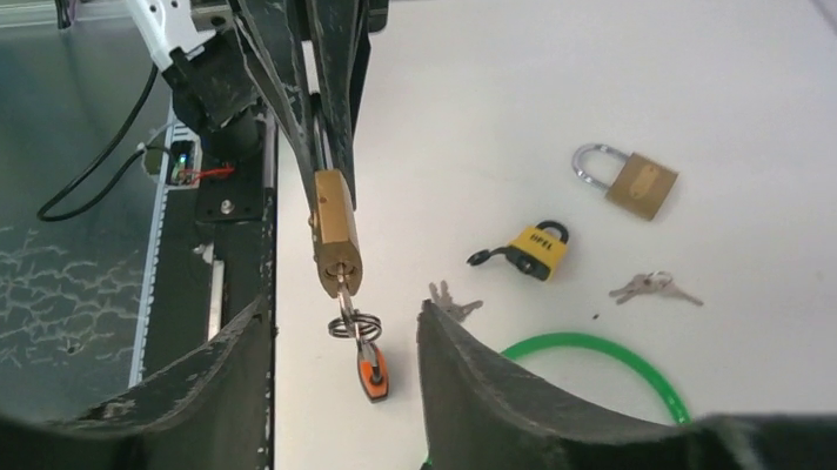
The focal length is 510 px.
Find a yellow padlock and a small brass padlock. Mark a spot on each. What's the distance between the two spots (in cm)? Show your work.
Yellow padlock: pixel (535, 250), depth ≈ 47.6 cm
Small brass padlock: pixel (638, 189), depth ≈ 51.8 cm
Gap across the image ≈ 13.8 cm
Depth gap = 51.8 − 47.6 = 4.2 cm
Straight-line distance = √(gap across the image² + depth gap²) = √(13.8² + 4.2²) = 14.4 cm
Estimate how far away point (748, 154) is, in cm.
55.1
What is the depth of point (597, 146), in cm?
56.1
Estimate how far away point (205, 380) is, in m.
0.089
